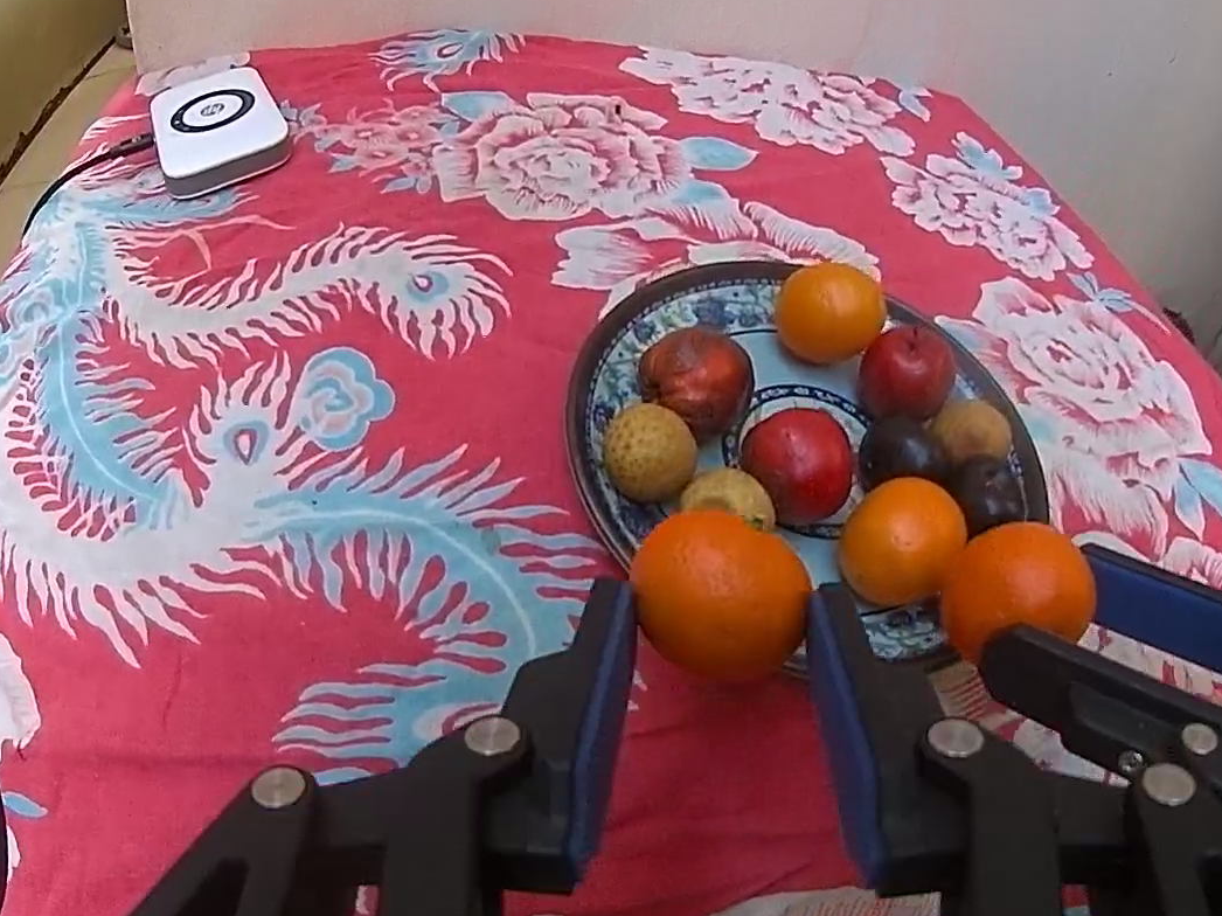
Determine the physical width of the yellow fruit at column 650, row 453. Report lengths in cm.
2.3
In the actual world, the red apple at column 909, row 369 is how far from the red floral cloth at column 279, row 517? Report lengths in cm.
18.5
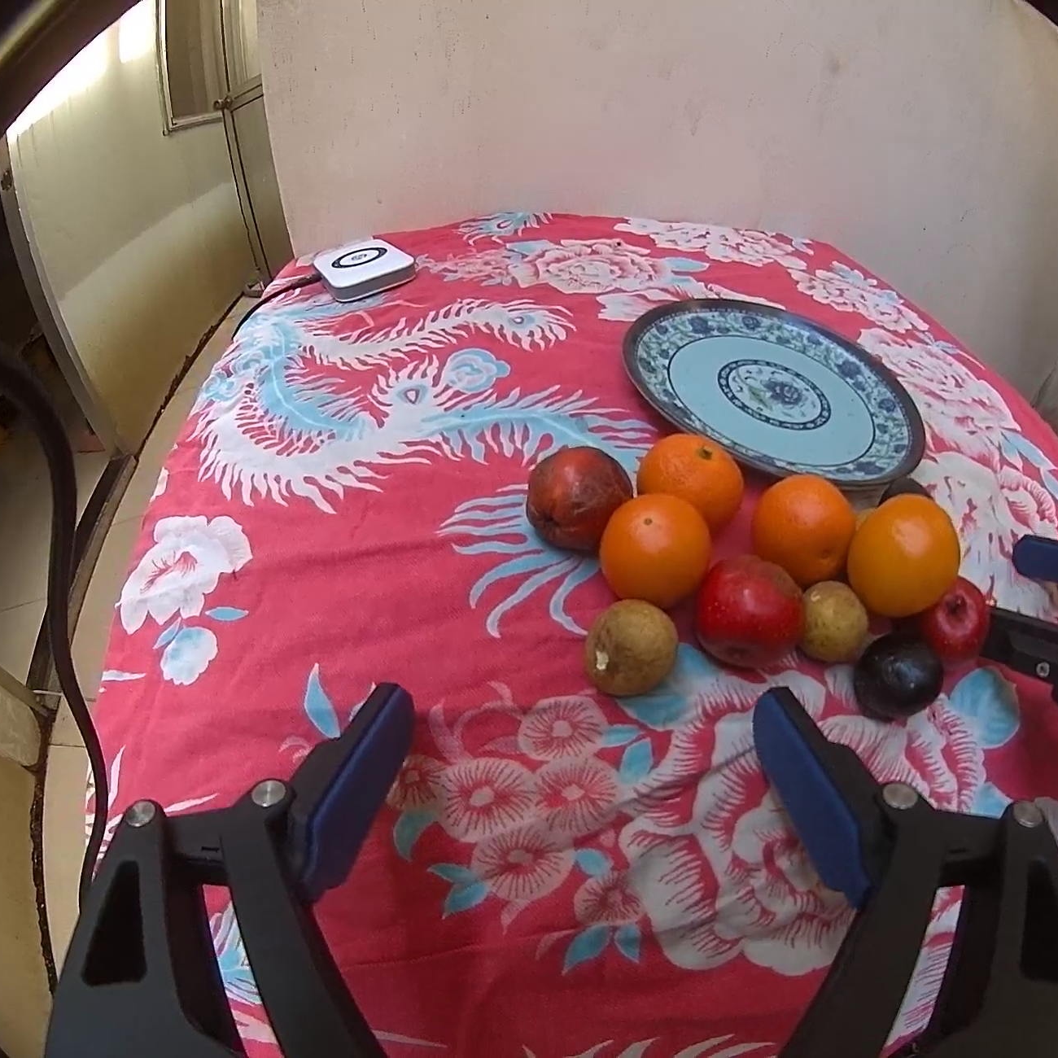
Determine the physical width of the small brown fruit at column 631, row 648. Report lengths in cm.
2.3
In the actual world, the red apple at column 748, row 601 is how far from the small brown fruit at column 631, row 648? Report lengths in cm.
3.2
